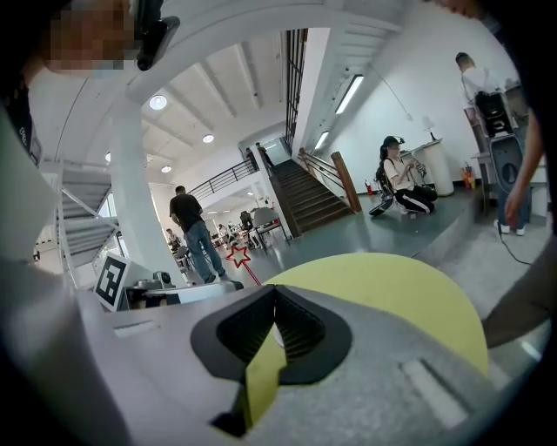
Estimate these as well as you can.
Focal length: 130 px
Q1. Looking at this photo, what's the depth of pixel (331, 147)? I need it in metres. Format: JSON
A1. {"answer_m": 4.33}

Q2. Is the separation between pixel (341, 153) and the camera under 5 meters? Format: JSON
A2. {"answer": true}

Q3. In the actual world, pixel (359, 170) is how far from pixel (331, 147)? I need it in metres. Format: JSON
A3. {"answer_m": 1.55}

Q4. Who's closer to the camera, pixel (359, 170) or pixel (379, 212)? Format: JSON
A4. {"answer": "pixel (379, 212)"}

